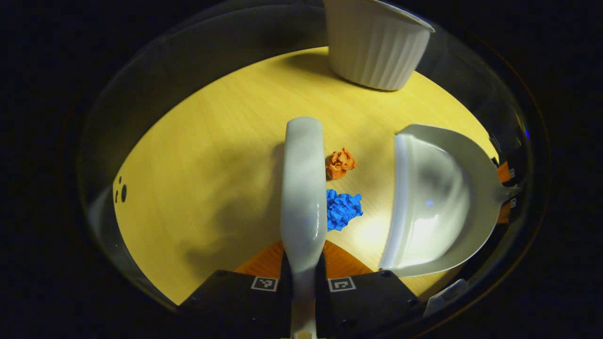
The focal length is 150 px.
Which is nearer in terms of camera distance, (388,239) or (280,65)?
(388,239)

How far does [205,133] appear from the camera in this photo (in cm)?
20.2

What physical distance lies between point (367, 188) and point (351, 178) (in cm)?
2.3

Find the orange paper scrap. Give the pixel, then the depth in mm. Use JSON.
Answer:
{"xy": [339, 163], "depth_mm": 157}

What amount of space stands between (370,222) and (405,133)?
0.488 ft

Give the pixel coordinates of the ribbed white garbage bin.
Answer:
(372, 47)

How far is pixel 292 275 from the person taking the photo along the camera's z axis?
93 millimetres

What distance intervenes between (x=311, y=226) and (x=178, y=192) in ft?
0.661

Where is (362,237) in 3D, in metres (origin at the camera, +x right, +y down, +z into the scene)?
(0.065, 0.079, 0.139)

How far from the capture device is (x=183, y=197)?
0.541ft

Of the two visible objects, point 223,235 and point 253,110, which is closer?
point 223,235

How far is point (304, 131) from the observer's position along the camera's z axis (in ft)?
0.447

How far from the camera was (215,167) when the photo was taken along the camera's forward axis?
17.8 centimetres

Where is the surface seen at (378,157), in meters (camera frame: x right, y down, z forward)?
(0.093, -0.019, 0.166)

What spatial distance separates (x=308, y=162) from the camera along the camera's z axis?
0.407ft

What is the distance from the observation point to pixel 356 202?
0.134 m

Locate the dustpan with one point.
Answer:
[438, 202]

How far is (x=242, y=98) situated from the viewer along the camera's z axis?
22.4 cm

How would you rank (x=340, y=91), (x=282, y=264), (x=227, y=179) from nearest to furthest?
(x=282, y=264)
(x=227, y=179)
(x=340, y=91)

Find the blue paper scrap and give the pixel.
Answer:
(344, 209)

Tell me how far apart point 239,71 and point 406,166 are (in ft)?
1.348

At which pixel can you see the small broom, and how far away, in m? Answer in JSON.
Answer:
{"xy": [303, 188], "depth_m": 0.115}
